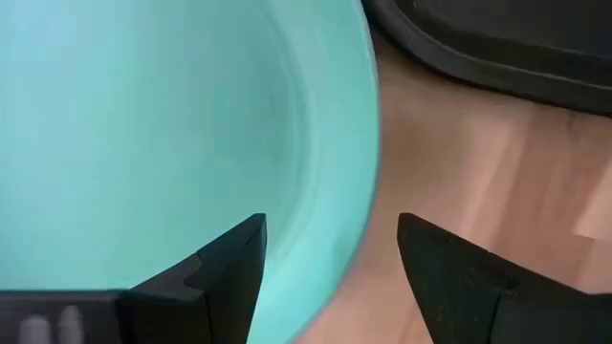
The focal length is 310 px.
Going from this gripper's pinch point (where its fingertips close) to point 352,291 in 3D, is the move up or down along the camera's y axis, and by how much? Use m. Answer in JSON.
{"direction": "down", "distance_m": 0.045}

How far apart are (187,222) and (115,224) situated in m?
0.044

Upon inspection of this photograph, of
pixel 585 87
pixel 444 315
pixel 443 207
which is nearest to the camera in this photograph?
pixel 444 315

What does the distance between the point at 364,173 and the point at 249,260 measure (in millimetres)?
56

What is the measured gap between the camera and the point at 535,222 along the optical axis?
0.146 meters

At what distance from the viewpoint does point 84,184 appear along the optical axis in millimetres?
170

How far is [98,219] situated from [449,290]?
0.598 feet

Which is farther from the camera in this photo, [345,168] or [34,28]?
[34,28]

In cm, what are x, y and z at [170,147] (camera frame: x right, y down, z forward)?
(-6.9, -1.4, 15.6)

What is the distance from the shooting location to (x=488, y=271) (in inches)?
2.57

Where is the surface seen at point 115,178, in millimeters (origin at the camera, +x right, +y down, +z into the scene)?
(-104, 2, 165)

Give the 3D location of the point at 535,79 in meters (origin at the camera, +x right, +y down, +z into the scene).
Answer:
(0.086, -0.036, 0.116)

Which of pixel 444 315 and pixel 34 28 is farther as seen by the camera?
pixel 34 28

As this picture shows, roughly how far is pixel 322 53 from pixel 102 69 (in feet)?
0.366

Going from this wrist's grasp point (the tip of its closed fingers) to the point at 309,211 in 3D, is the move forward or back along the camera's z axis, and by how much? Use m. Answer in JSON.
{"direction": "forward", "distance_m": 0.038}

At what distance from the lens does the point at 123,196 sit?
0.550 feet

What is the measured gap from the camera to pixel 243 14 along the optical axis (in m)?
0.133

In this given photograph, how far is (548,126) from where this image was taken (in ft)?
0.440

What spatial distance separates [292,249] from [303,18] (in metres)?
0.106

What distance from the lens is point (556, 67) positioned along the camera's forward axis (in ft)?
0.387

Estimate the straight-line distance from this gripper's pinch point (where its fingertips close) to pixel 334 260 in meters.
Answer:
0.027

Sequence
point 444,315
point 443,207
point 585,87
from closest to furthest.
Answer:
point 444,315 → point 585,87 → point 443,207

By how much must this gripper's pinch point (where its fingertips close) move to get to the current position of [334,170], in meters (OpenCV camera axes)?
(0.001, -0.021, 0.022)

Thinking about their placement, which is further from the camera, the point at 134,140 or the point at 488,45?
the point at 134,140

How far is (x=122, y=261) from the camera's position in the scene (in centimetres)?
18.0

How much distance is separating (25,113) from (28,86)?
0.58 inches

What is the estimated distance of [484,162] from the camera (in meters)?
0.142
